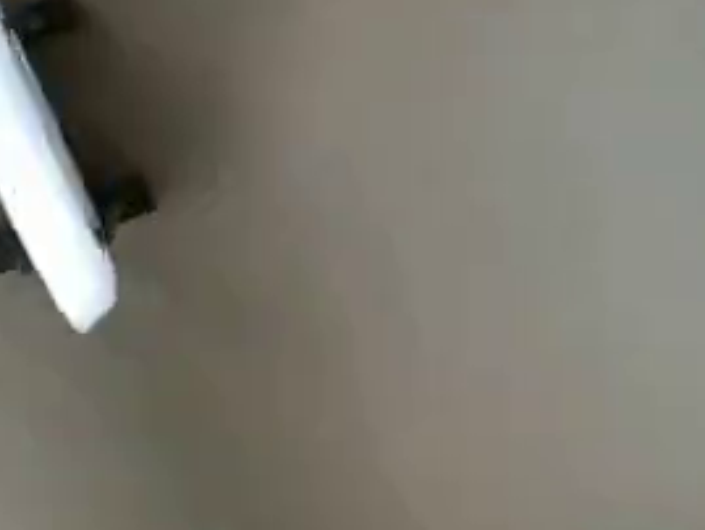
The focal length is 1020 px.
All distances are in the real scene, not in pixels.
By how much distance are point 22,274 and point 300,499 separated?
21.3 centimetres

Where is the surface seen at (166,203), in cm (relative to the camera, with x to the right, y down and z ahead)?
(-10.5, -3.6, 58.2)

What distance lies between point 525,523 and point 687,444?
0.120m

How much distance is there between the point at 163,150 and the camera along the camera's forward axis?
1.886ft

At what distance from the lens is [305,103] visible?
1.909 feet

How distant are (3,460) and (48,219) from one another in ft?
0.814

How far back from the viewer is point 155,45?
562 millimetres

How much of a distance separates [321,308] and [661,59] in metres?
0.258

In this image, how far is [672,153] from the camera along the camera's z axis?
62.4 centimetres

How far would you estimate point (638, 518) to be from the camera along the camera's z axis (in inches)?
26.51

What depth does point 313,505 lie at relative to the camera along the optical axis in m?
0.634

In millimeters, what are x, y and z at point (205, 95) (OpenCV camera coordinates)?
(-82, -96, 572)

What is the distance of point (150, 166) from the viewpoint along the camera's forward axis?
57.6cm

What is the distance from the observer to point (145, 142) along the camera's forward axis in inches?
22.54

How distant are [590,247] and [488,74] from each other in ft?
0.417

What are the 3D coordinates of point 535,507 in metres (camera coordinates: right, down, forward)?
(0.118, 0.155, 0.659)

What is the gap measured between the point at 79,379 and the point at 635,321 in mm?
341

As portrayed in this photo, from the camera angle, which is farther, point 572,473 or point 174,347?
point 572,473

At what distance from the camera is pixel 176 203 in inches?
22.93
